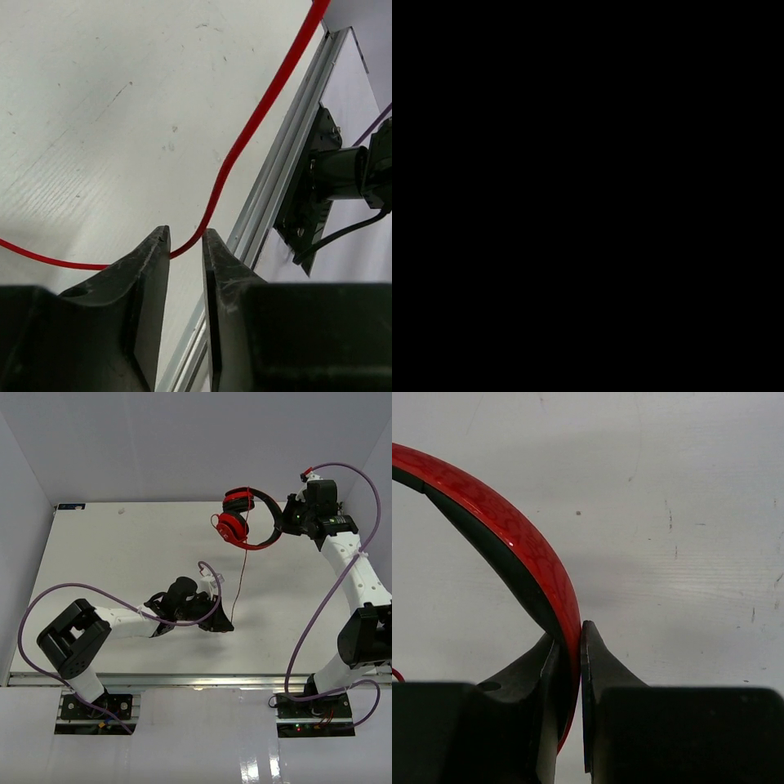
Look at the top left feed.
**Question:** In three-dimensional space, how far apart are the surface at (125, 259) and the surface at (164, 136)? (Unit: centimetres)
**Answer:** 15.8 centimetres

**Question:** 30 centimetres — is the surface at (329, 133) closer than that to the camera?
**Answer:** no

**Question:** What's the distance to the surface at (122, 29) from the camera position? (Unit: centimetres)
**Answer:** 22.6 centimetres

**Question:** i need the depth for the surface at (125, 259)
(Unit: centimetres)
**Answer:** 10.6 centimetres

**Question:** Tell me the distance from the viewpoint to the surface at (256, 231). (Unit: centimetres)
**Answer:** 33.3 centimetres

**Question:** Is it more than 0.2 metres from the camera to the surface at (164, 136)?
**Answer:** yes

